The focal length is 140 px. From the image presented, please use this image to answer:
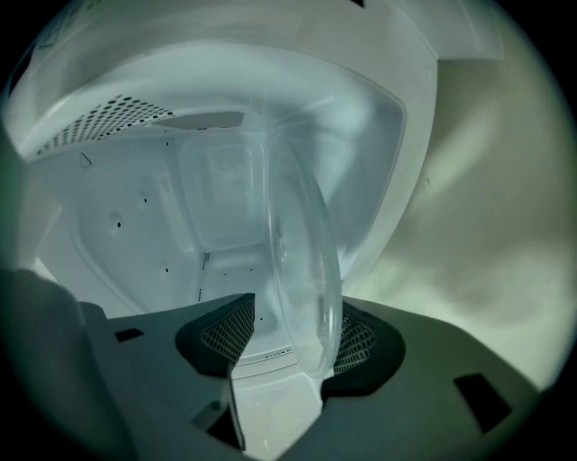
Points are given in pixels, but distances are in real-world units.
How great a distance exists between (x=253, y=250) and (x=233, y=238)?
0.208 ft

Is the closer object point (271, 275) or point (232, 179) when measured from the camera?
point (232, 179)

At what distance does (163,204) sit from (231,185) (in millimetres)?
142

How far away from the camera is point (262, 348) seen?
0.178 metres

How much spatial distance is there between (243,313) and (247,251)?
29.0cm

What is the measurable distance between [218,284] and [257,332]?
14.3 centimetres

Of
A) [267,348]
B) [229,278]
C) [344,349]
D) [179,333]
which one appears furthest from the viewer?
[229,278]

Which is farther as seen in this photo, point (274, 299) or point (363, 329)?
point (274, 299)

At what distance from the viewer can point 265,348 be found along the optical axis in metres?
0.178

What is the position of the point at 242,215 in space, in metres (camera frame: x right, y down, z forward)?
(-0.110, -0.035, 0.312)

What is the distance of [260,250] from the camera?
0.361 meters

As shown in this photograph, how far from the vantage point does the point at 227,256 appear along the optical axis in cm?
34.3

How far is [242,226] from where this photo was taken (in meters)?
0.328

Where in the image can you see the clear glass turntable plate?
(302,242)

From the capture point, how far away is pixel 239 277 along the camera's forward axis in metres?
0.306

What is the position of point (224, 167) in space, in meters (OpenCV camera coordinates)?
(-0.126, -0.122, 0.238)

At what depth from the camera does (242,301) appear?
0.081 metres

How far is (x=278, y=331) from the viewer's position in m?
0.205
